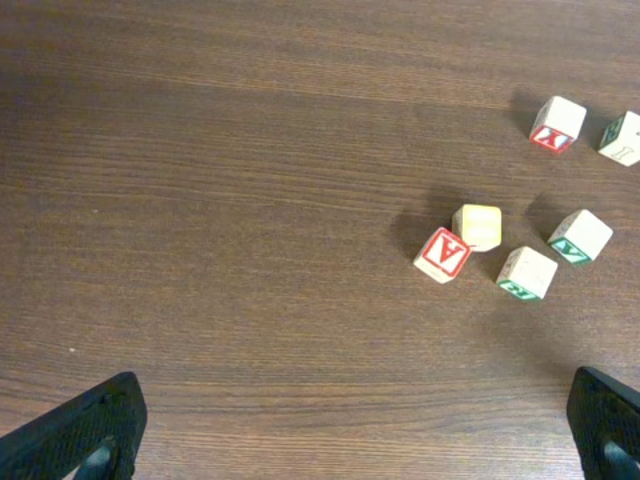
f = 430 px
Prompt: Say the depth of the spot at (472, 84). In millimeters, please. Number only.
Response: 388

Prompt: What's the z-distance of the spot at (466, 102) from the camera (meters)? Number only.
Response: 0.384

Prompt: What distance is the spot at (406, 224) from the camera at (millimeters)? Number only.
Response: 358

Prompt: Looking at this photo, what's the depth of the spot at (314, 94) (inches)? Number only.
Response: 15.2

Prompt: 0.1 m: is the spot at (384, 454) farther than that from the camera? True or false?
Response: true

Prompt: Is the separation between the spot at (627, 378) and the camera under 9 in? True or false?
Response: false

